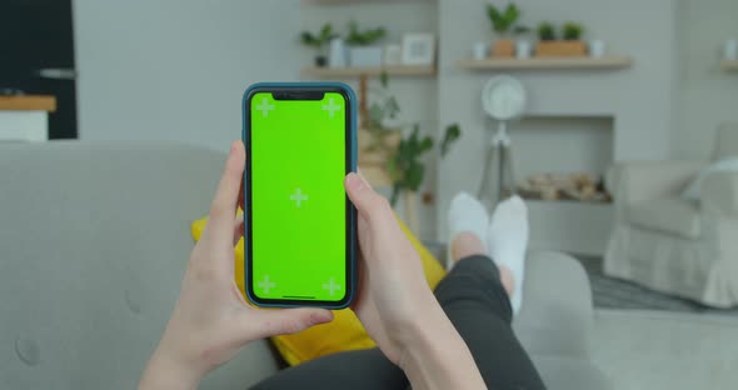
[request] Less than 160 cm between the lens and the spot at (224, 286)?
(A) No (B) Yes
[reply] B
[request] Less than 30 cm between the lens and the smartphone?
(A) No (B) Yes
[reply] A
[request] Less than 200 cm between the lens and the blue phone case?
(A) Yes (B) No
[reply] A
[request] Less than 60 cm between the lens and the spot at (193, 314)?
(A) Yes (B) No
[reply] B
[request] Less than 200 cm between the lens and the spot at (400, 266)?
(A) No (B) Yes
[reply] B
